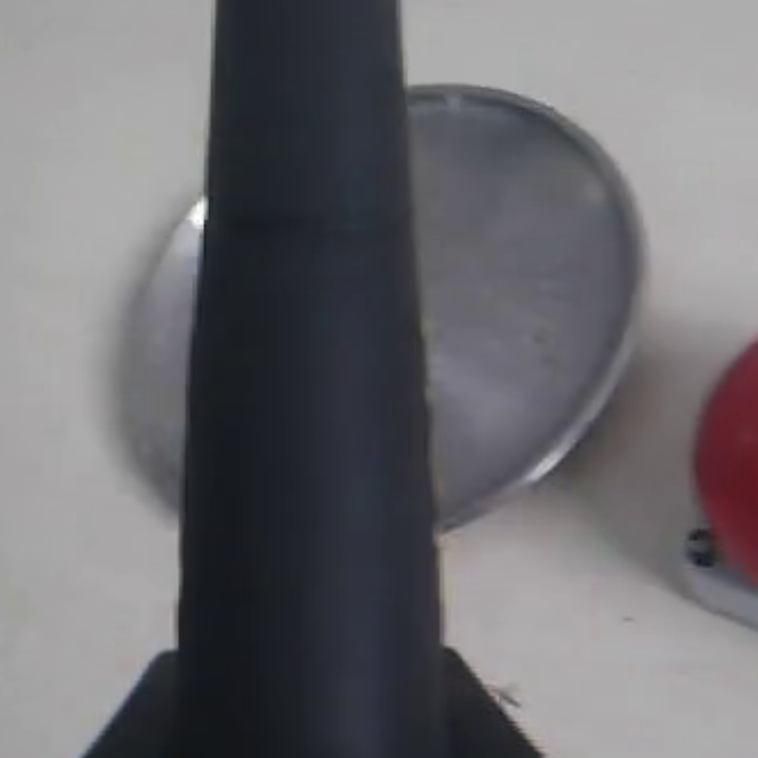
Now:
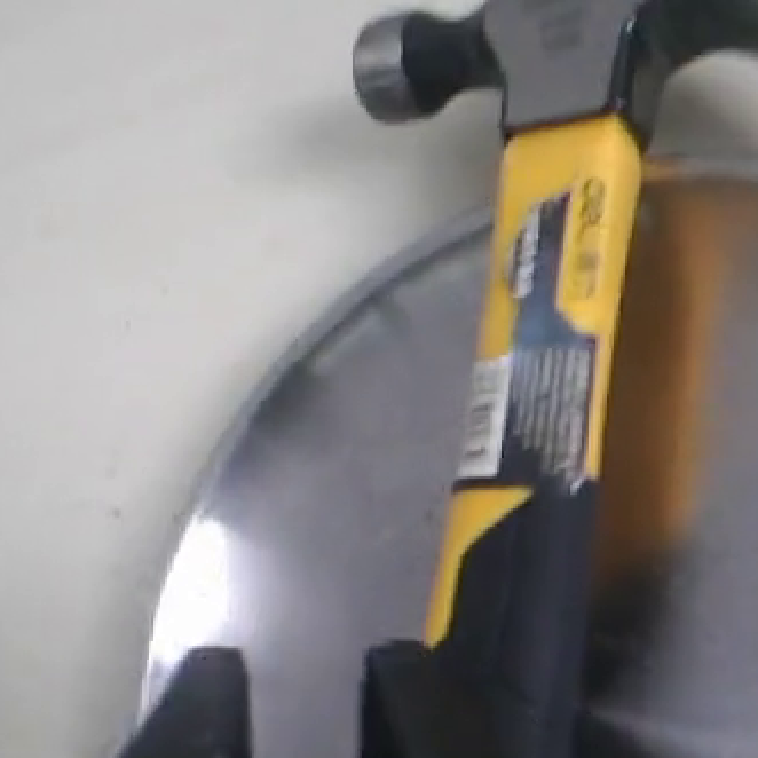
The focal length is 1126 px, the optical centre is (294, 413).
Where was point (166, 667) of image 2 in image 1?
[175, 279]
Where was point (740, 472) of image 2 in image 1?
[483, 252]
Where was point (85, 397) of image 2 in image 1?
[170, 147]
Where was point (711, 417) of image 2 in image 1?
[482, 227]
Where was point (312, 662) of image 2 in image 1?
hidden
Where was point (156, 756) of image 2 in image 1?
on the gripper
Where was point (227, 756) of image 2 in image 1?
on the gripper
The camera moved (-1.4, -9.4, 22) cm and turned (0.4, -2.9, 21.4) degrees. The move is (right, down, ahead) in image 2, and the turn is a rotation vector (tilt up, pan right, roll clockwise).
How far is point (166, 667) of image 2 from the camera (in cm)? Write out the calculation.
Same point in image 1: (175, 279)
Lens distortion: small
Without the rotation = (175, 279) rotated by (-0.4, 2.9, -21.4) degrees = (192, 329)
Parallax in y = 329 - 667 = -338 px
Pixels from centre = 329 - 413 = -84 px
Depth = (focal length · move down - pixels from centre · move ahead) / parallax = (1126 · (-9.4) - (-84) · 22) / (-338) = (-10584.4 - (-1848)) / (-338) = -8736.4 / (-338) = 25.8 cm
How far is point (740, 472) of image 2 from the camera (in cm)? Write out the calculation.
Same point in image 1: (483, 252)
Lens distortion: small
Without the rotation = (483, 252) rotated by (-0.4, 2.9, -21.4) degrees = (469, 190)
Parallax in y = 190 - 472 = -282 px
Pixels from centre = 190 - 413 = -223 px
Depth = (focal length · move down - pixels from centre · move ahead) / parallax = (1126 · (-9.4) - (-223) · 22) / (-282) = (-10584.4 - (-4906)) / (-282) = -5678.4 / (-282) = 20.1 cm
